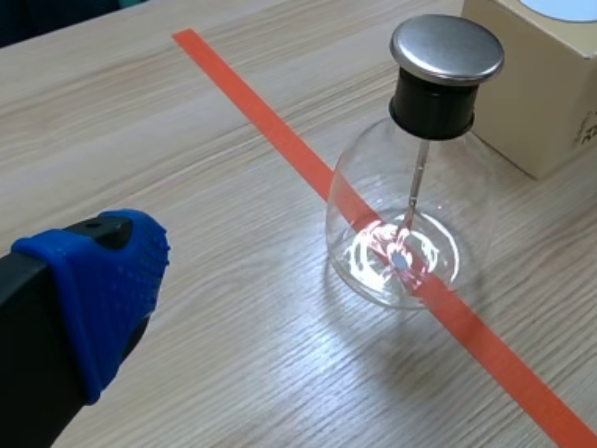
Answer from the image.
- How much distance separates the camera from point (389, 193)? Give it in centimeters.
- Roughly 30.6 centimeters
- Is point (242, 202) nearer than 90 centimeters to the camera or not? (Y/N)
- Y
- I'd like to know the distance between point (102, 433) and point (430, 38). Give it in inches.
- Roughly 9.7 inches
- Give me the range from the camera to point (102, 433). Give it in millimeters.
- Roughly 316 millimeters
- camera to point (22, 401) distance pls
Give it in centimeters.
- Roughly 8.6 centimeters
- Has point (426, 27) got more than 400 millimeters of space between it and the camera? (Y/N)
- N
